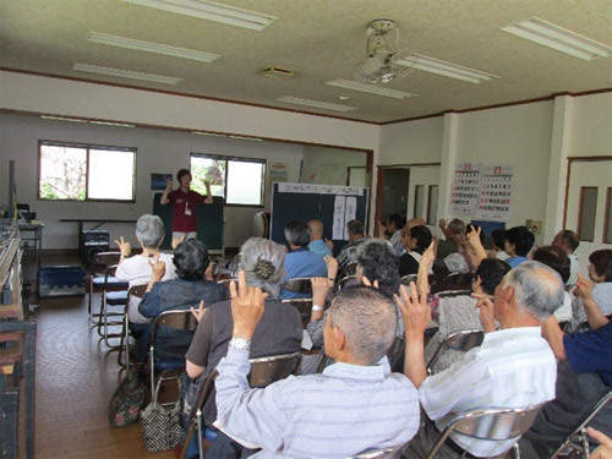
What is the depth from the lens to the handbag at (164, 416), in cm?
256.1
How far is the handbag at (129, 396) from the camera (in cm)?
285.7
